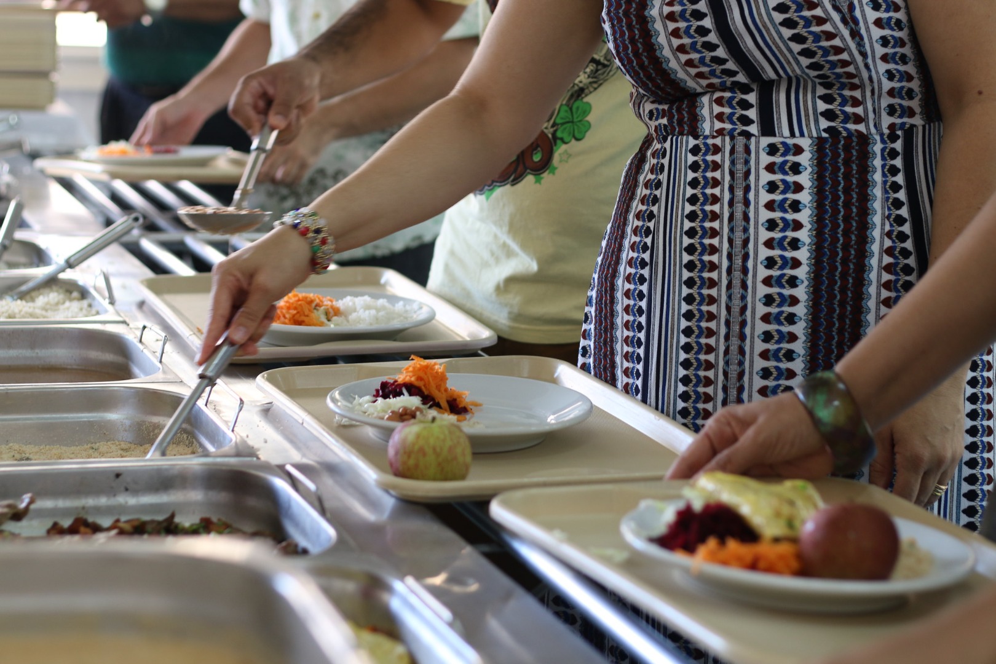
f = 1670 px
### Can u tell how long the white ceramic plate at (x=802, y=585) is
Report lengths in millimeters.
236 mm

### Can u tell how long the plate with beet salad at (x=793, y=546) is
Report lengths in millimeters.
245 mm

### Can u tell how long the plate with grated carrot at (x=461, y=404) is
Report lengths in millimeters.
256 mm

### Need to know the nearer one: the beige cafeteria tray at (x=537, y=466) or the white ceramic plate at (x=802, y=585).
the white ceramic plate

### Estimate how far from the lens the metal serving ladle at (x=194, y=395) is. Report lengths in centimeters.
160.9 cm

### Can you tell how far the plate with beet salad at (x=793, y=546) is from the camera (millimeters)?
1176 mm

